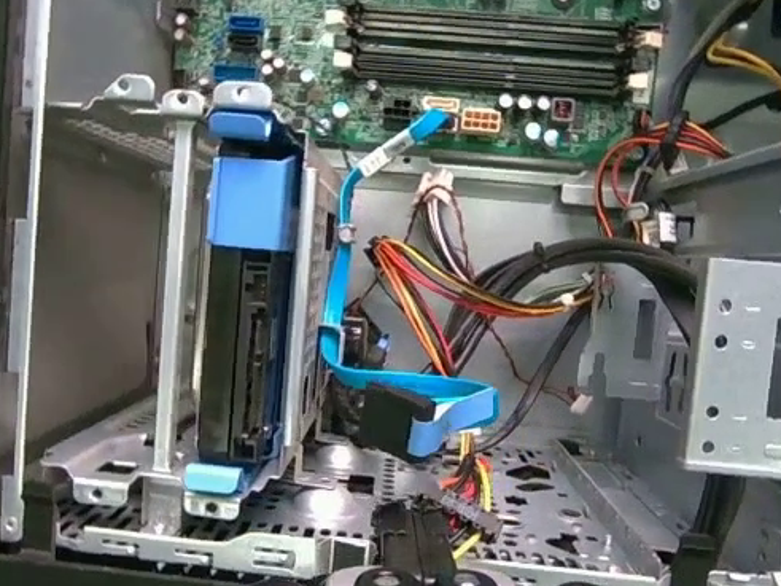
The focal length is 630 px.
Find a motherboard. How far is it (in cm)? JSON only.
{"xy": [509, 16], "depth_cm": 30.7}
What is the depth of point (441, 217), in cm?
30.8
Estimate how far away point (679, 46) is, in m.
0.32
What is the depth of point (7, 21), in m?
0.17
